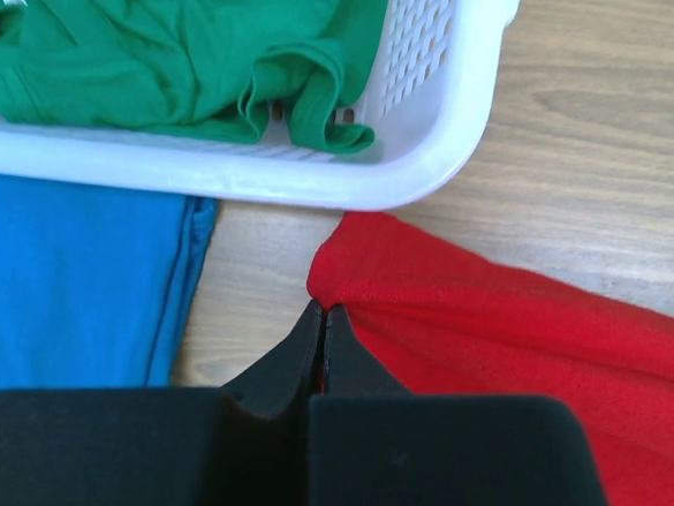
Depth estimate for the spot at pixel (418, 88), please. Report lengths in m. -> 0.170 meters.
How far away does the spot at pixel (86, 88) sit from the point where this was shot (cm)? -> 19.6 centimeters.
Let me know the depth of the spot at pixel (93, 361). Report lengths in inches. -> 9.0 inches.
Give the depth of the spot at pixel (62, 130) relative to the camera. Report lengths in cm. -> 17.6 centimeters.
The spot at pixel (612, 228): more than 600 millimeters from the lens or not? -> No.
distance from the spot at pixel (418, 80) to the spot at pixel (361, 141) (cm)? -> 4.8 centimeters.
